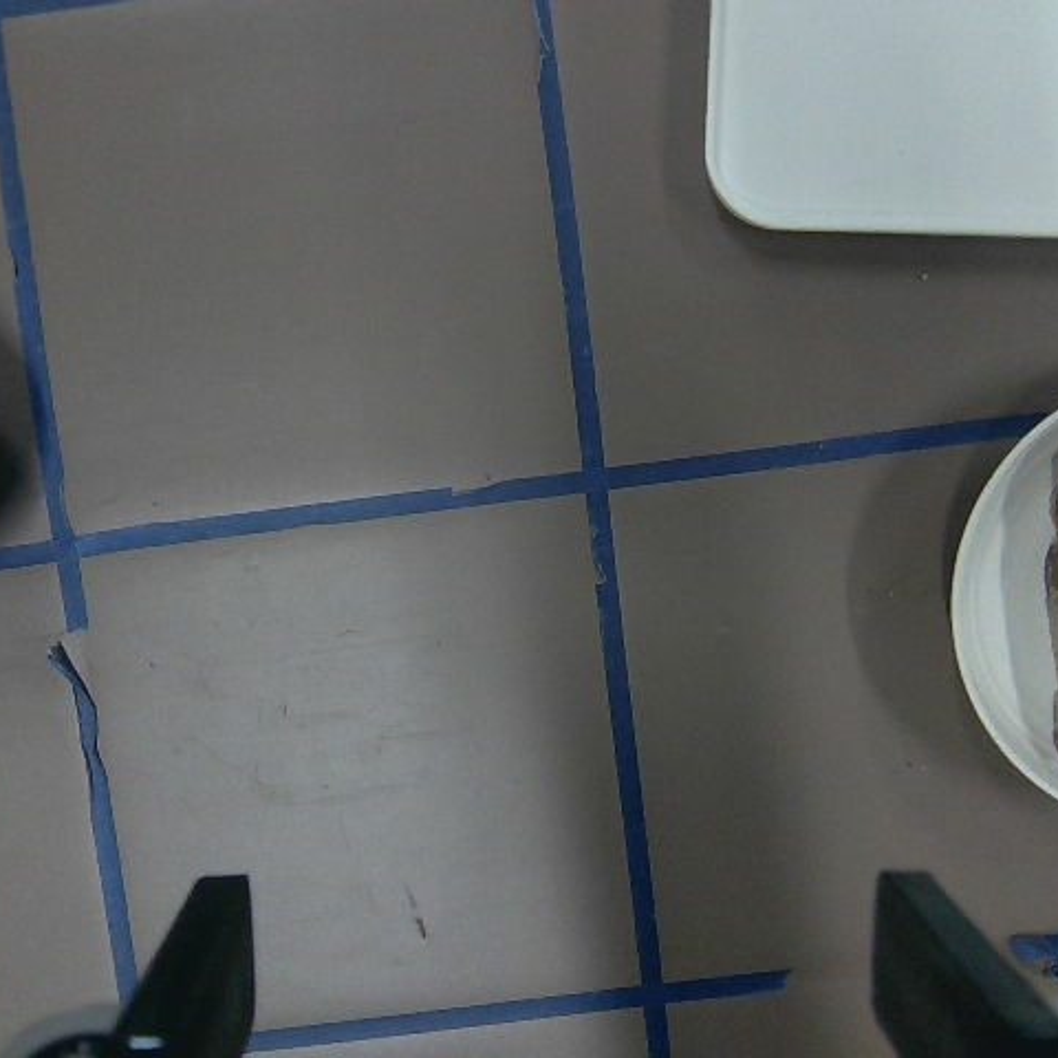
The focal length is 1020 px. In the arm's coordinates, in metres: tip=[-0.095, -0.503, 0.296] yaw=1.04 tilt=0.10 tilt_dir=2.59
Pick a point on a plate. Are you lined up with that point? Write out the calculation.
Plate: at (1001, 583)
Spot straight below the gripper: (508, 652)
Offset right in the picture ≈ 0.218 m
Offset up in the picture ≈ 0.028 m
Picture right, in the arm's axes = (cos(yaw), sin(yaw)) = (cos(1.04), sin(1.04)) = (0.506, 0.862)
Picture up, in the arm's axes = (-sin(yaw), cos(yaw)) = (-0.862, 0.506)
Move = offset right · picture right + offset up · picture up = 0.218 · (0.506, 0.862) + 0.028 · (-0.862, 0.506) = (0.086, 0.202) m
Goal = tip + move = (-0.095, -0.503) + (0.086, 0.202) = (-0.009, -0.301) m
Distance to move = √(0.086² + 0.202²) = 0.220 m
Lined up (within 0.02 m)? 0.220 ≥ 0.02, so no
